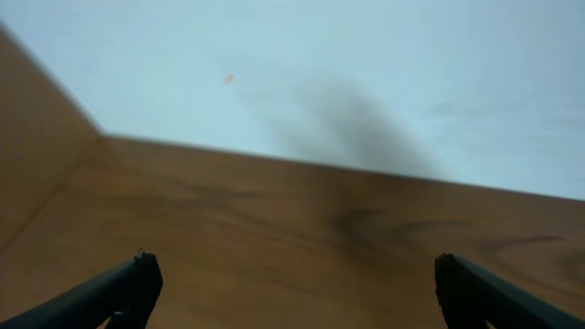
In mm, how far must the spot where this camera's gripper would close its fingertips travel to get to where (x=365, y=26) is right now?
274

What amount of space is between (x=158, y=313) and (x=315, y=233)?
0.775 ft

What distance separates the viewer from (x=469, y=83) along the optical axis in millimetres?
315

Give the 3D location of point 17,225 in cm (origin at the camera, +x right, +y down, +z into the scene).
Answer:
(-46.4, 10.1, 49.1)

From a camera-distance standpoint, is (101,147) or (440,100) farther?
(101,147)

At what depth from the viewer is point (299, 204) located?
46.4 cm

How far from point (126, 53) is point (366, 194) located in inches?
15.89

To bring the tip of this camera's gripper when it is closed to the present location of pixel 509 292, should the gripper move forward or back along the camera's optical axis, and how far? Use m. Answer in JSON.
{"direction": "back", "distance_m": 0.029}

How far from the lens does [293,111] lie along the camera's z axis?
420mm

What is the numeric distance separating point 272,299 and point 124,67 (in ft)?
1.292

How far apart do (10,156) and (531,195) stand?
2.612ft

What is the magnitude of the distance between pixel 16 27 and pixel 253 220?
1.465 ft

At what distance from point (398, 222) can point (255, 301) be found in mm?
226

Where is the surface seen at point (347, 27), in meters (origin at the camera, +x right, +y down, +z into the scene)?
(0.054, -0.140, 0.302)

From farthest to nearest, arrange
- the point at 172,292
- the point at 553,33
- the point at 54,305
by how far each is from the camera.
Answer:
1. the point at 172,292
2. the point at 553,33
3. the point at 54,305

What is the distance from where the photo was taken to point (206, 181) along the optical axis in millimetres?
512

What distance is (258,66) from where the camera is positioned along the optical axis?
1.214ft

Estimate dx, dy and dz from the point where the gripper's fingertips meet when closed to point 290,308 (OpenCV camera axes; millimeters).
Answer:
(-5, 149, 281)

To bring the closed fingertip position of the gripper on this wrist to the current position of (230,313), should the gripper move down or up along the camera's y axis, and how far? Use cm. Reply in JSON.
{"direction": "down", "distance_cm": 15.8}

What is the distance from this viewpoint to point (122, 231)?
0.471 meters

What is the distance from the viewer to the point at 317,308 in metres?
0.372

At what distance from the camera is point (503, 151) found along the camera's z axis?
0.377 m

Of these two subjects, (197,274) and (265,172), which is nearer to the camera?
(197,274)

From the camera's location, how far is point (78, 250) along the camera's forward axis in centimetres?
46.1

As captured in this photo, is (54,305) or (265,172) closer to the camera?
(54,305)

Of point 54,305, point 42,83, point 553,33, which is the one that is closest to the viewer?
point 54,305

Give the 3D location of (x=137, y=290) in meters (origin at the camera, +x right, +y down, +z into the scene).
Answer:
(-0.046, 0.036, 0.086)
